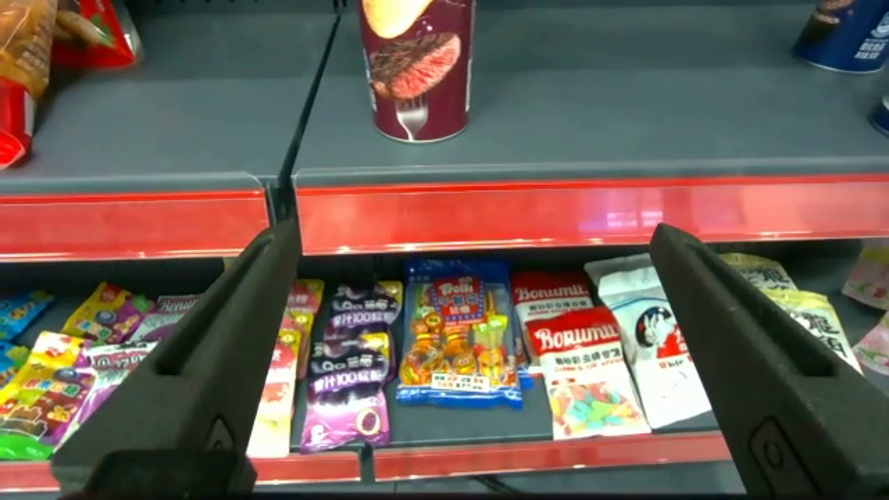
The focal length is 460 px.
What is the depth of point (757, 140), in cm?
28.5
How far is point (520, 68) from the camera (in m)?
0.364
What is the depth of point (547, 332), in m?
0.611
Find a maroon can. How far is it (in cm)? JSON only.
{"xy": [414, 29], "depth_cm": 23.5}
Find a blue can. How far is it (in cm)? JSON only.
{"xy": [843, 36], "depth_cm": 34.9}
